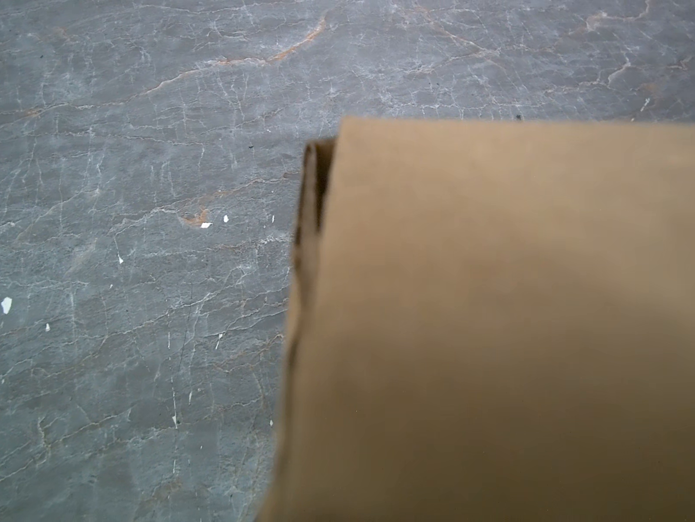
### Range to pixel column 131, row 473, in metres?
Pixel column 131, row 473 sits about 0.150 m away.

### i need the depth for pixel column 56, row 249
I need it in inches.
About 7.3 in from the camera.

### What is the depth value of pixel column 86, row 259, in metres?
0.185 m, roughly.

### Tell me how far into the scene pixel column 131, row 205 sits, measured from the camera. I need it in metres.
I'd estimate 0.200 m.

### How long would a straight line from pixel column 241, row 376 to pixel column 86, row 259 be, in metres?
Looks like 0.131 m.

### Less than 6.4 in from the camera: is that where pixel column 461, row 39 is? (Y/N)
N

